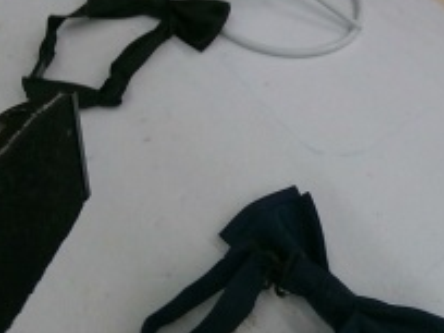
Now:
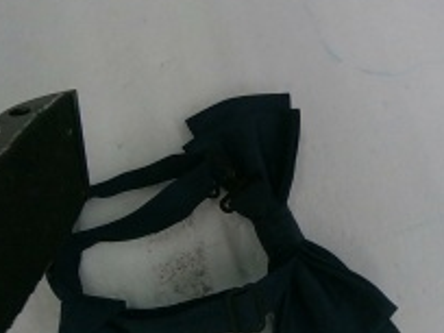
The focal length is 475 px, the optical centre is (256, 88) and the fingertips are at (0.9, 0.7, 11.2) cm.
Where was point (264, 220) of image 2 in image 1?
[318, 289]
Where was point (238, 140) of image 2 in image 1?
[269, 233]
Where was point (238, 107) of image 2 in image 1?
[258, 208]
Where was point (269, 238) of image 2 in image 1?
[327, 305]
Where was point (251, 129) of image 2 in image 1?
[276, 221]
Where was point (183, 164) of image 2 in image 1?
[232, 264]
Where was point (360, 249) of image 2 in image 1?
[403, 296]
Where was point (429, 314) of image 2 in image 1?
out of view
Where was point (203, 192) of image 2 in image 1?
[257, 286]
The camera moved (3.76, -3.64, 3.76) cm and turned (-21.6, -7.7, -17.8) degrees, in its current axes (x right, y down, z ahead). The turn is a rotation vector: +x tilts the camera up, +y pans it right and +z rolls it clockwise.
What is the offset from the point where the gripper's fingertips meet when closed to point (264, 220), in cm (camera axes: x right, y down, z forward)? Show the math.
In image 1: (318, 289)
Lens distortion: small
With the camera's turn undone = (318, 289) rotated by (21.6, 7.7, 17.8) degrees = (342, 121)
Shift in y = 121 - 220 = -99 px
Pixels from centre = 121 - 88 = 33 px
Depth = (focal length × move down - pixels from centre × move ahead) / shift = (475 × (-3.64) - 33 × 3.76) / (-99) = (-1729 - 124.08) / (-99) = -1853.08 / (-99) = 18.7 cm
Right of the camera = (x - centre x) × depth / focal length = (264 - 256) × 18.7 / 475 = 0.3 cm
Down from the camera = (y - centre y) × depth / focal length = (220 - 88) × 18.7 / 475 = 5.2 cm
From the fingertips = (right, down, depth) - fingertips = (0.3, 5.2, 18.7) - (0.9, 0.7, 11.2) = (-0.6, 4.5, 7.5) cm
Is that point where the fingertips would close? no
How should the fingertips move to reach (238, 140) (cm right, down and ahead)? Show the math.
In image 1: (269, 233)
Lens distortion: small
With the camera's turn undone = (269, 233) rotated by (21.6, 7.7, 17.8) degrees = (315, 59)
Shift in y = 59 - 140 = -81 px
Pixels from centre = 59 - 88 = -29 px
Depth = (focal length × move down - pixels from centre × move ahead) / shift = (475 × (-3.64) - (-29) × 3.76) / (-81) = (-1729 - (-109.04)) / (-81) = -1619.96 / (-81) = 20.0 cm
Right of the camera = (x - centre x) × depth / focal length = (238 - 256) × 20.0 / 475 = -0.8 cm
Down from the camera = (y - centre y) × depth / focal length = (140 - 88) × 20.0 / 475 = 2.2 cm
From the fingertips = (right, down, depth) - fingertips = (-0.8, 2.2, 20.0) - (0.9, 0.7, 11.2) = (-1.7, 1.5, 8.8) cm
Is that point where the fingertips would close? no
